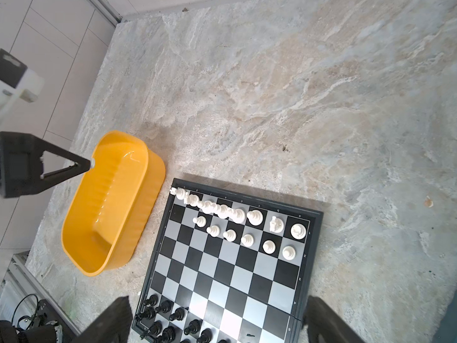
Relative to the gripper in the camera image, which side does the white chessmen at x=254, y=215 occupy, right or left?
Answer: right
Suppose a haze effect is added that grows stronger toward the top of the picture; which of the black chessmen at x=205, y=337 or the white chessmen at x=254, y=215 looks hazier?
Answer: the white chessmen
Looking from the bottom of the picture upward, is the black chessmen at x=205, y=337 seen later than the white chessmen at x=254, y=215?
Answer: no
